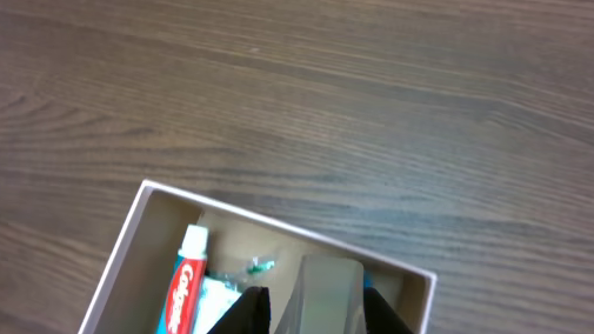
> Estimate how far the surface at (x=366, y=229) lies from the surface at (x=249, y=278) in the physical scene.
Roughly 0.105 m.
> how about the surface at (x=507, y=280), is it farther than 0.2 m from the camera
Reply YES or NO.
YES.
> Estimate the extra distance from the camera to the surface at (x=18, y=71) compared with the surface at (x=384, y=180).
Roughly 0.075 m.
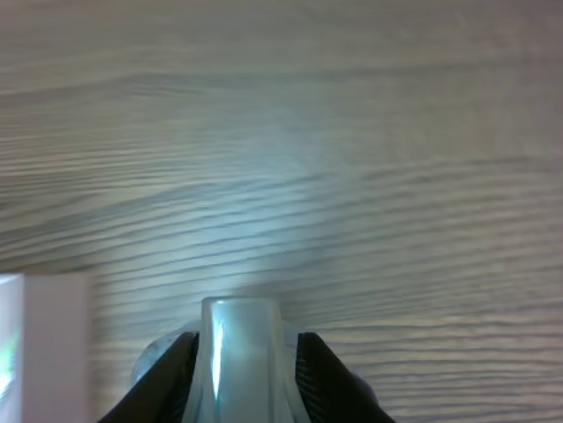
> Estimate how far the surface at (x=187, y=177) lies from the surface at (x=302, y=76) in the physical scene.
Roughly 0.127 m.
> how about the surface at (x=63, y=52), is it farther than 0.4 m from the camera
Reply YES or NO.
NO.
> Estimate the extra distance from the camera to the surface at (x=149, y=98) compared with the surface at (x=327, y=403).
Roughly 0.256 m.
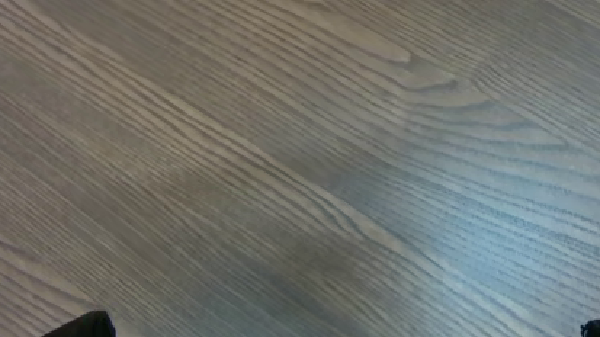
> Estimate how far the surface at (x=349, y=263) lies from the surface at (x=188, y=201) in the physical scene.
Roughly 0.130 m.
> how about the surface at (x=565, y=292), is it farther than 0.1 m from the camera
Reply YES or NO.
YES.
